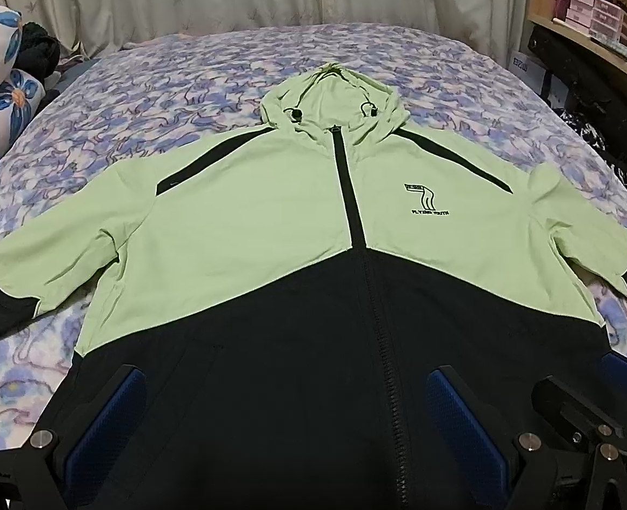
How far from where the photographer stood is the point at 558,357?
24.4 cm

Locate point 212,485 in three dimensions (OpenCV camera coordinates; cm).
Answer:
(-6.7, 15.8, 18.1)

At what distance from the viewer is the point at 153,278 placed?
0.988 feet

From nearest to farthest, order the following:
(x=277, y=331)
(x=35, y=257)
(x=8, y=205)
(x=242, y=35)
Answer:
(x=277, y=331) → (x=35, y=257) → (x=8, y=205) → (x=242, y=35)

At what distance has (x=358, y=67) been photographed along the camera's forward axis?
0.711m

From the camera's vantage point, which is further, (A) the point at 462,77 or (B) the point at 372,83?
(A) the point at 462,77

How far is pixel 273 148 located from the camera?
44.8cm

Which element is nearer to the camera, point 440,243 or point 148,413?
point 148,413

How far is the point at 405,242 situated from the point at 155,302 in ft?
0.856

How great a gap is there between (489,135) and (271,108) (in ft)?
1.332

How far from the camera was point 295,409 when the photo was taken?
0.738ft

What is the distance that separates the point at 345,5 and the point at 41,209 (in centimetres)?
132.8

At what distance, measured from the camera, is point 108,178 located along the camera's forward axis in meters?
0.400

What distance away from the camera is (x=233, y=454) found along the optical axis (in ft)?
0.652

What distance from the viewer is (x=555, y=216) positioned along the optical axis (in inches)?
14.71

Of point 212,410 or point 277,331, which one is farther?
point 277,331

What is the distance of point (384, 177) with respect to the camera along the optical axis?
0.432 metres

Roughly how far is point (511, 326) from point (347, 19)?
1373 millimetres

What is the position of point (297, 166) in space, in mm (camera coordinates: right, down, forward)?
(-20, -118, 433)

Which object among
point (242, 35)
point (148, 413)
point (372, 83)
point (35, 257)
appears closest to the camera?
point (148, 413)

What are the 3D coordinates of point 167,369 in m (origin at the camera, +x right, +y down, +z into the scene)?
(-0.118, 0.093, 0.241)

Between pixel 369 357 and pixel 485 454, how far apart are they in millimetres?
192

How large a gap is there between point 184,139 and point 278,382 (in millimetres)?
444
